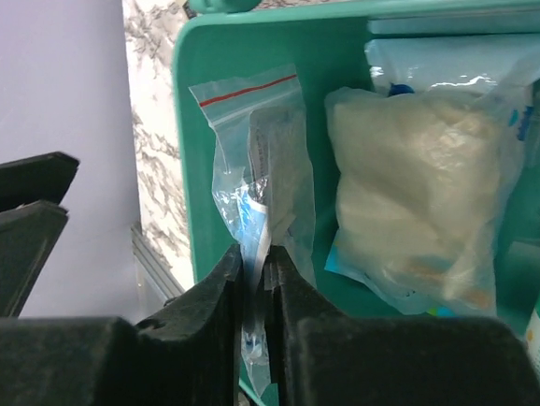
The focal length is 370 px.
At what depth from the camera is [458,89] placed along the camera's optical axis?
0.495 ft

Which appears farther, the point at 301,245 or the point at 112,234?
the point at 112,234

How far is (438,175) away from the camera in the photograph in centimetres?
13.6

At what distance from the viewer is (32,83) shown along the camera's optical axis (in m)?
0.477

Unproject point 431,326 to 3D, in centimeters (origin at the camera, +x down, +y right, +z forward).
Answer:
(1.1, 1.5, 3.4)

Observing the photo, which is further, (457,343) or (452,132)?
(452,132)

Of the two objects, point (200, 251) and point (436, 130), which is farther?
point (200, 251)

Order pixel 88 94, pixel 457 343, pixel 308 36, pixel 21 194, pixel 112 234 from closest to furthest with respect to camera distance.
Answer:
pixel 457 343, pixel 308 36, pixel 21 194, pixel 88 94, pixel 112 234

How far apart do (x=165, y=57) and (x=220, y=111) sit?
0.304m

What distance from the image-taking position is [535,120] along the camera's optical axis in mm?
142

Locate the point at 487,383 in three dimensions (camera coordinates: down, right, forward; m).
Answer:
(0.015, 0.018, 0.030)

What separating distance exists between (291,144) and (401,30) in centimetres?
7.3

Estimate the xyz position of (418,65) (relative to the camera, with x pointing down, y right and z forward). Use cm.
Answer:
(-6.2, 6.7, 16.4)

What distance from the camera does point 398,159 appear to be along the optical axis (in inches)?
5.84

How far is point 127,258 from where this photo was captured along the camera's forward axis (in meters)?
0.713

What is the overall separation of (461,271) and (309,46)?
117 mm

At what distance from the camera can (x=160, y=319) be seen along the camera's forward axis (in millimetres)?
76

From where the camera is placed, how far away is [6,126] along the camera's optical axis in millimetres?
482

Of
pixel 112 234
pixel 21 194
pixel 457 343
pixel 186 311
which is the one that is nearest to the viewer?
pixel 457 343

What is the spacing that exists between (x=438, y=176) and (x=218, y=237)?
101 mm

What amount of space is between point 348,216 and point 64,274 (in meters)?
0.615

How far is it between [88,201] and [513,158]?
1.994ft

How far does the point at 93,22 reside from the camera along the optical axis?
19.20 inches
